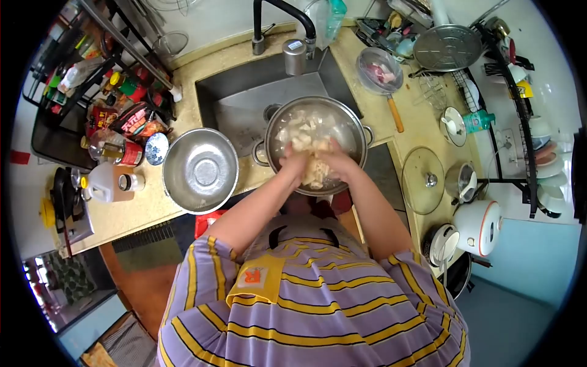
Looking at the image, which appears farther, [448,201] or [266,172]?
[448,201]

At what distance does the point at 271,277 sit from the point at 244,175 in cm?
40.7

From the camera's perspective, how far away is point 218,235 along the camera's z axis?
1.038ft

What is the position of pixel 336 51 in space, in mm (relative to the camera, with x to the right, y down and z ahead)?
(150, -503, 642)

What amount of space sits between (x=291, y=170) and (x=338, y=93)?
1.746 feet

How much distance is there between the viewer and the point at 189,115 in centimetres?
56.9

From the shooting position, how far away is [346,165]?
0.457 meters

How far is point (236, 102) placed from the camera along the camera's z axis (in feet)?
2.602

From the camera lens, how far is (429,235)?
0.598m

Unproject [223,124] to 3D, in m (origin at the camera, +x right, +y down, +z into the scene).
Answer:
(-0.353, -0.232, 0.806)

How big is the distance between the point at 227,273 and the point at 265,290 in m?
0.089

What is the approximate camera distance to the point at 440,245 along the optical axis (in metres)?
0.550

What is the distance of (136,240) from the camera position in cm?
120.2

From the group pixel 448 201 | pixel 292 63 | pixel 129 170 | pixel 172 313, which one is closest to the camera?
pixel 172 313

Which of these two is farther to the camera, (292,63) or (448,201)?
(448,201)

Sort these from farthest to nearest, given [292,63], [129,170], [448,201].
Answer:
[448,201] > [129,170] > [292,63]

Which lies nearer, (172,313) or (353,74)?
(172,313)

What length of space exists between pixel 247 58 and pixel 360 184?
0.591 metres

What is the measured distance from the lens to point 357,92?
647mm

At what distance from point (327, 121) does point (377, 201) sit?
319 mm

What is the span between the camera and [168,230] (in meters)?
1.274

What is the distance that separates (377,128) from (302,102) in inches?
11.94

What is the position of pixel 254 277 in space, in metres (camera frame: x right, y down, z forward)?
(-0.061, 0.140, 0.226)
